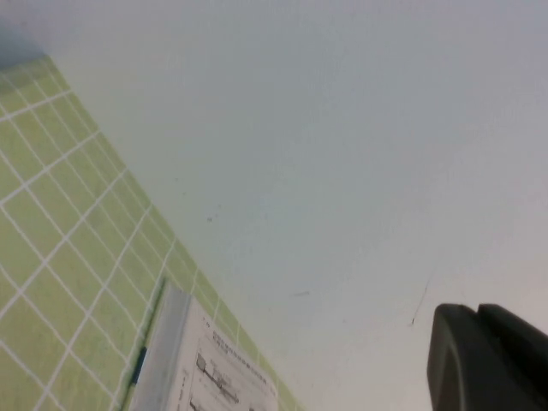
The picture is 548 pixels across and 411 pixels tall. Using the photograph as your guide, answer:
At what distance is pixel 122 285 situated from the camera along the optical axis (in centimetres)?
43.4

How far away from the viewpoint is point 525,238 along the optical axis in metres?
0.607

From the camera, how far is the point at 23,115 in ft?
1.377

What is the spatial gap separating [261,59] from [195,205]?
0.591ft

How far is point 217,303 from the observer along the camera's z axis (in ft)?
2.057

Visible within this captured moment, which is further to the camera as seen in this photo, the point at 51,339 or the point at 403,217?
the point at 403,217

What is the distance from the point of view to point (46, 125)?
44.7 centimetres

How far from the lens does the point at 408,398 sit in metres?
0.716

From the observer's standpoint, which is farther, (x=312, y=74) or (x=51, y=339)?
(x=312, y=74)

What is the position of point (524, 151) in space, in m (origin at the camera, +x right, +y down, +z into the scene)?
(0.271, -0.066, 0.560)

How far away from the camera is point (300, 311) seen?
0.655 m

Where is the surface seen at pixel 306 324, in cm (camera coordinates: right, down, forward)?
(4.5, 14.4, 66.4)

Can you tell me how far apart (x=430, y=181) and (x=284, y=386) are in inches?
13.42

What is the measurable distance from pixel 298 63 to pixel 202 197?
0.182 meters

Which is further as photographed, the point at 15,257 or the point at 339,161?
the point at 339,161

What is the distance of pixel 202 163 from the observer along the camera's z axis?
0.571 metres

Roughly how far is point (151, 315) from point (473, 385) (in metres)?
0.402

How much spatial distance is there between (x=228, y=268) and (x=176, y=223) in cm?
8.4

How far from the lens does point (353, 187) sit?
0.581 m

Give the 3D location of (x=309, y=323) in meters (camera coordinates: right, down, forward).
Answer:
(0.049, 0.142, 0.662)

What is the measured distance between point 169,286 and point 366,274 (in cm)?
24.8
